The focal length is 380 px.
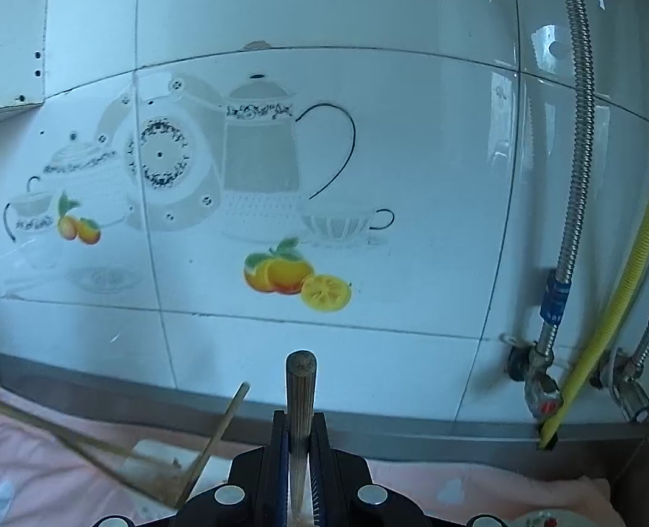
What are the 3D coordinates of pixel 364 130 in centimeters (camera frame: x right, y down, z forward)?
(3.3, -10.8, 28.8)

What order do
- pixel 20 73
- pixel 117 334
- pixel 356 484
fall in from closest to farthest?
1. pixel 356 484
2. pixel 20 73
3. pixel 117 334

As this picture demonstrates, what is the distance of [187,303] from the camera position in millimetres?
363

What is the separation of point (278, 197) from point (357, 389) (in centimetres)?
21.2

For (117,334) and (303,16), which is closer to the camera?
(303,16)

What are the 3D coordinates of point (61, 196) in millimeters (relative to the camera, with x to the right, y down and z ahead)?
(-280, -86, 331)

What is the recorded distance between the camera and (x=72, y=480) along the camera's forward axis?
352mm

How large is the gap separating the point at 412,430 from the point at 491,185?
26.1 centimetres

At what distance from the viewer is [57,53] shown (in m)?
0.273

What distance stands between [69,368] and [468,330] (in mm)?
512

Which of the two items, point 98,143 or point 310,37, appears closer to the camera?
point 310,37

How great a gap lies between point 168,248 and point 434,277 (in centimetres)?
25.1

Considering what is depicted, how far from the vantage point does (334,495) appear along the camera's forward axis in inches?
2.94

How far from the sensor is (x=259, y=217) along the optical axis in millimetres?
324

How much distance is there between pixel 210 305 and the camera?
0.360 meters

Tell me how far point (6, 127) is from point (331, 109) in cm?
37.6

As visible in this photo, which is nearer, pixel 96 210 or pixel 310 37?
pixel 310 37

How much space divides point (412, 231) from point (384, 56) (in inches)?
5.85

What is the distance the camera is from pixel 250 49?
272mm

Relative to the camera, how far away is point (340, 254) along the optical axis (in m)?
0.328

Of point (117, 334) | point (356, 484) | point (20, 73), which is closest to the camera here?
point (356, 484)

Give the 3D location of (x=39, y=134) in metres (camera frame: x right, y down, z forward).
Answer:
(-0.303, -0.160, 0.306)

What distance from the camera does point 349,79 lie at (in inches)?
10.81
